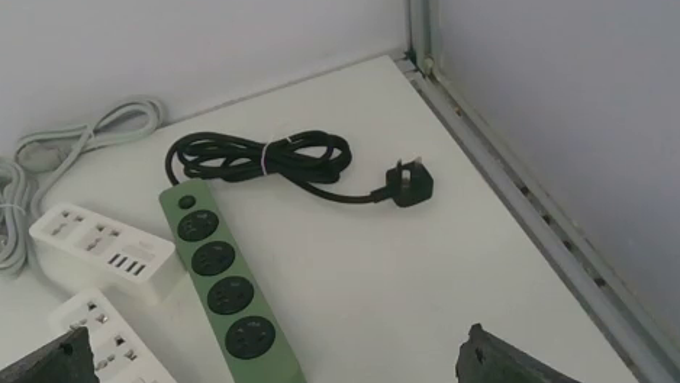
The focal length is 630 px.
Operator: After the wrist spins the camera half a turn around its viewing axis, where would the plug be relative to the green power strip: left or right?
a: right
b: left
Robot: b
Operator: Measuring distance in pixels from the image's bottom edge, which of the plug or the green power strip is closer?
a: the green power strip
b: the plug
Robot: a
Operator: To approach the plug from its side facing away from the gripper, should you come in from the right or left, in the camera's view?
a: left
b: right
Robot: b
Operator: If a marble started at the green power strip and rolled straight toward the right edge of the photo, would it cross the photo's centre line?
a: yes
b: no
Robot: a
